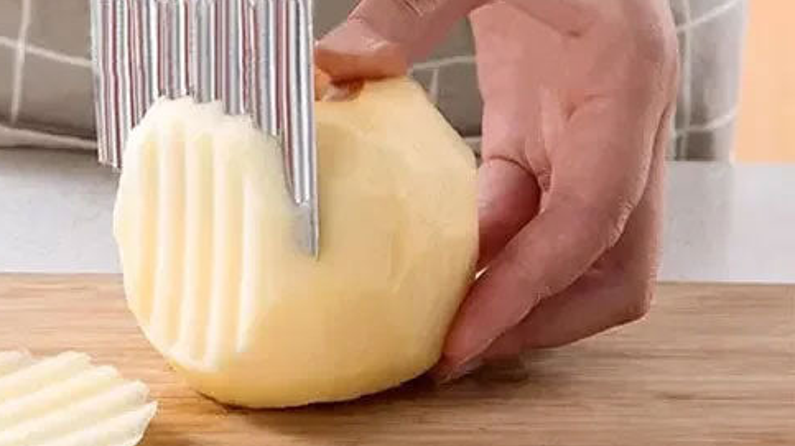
**Question:** What does the peeled potato at (259, 264) measure across?
**Answer:** 7.8 centimeters

**Question:** what's the real distance the peeled potato at (259, 264) to the crinkle-cut slice at (30, 410)
**Answer:** 6.0 centimeters

**Question:** what depth is the crinkle-cut slice at (30, 410) at
**Answer:** 69.9 centimeters

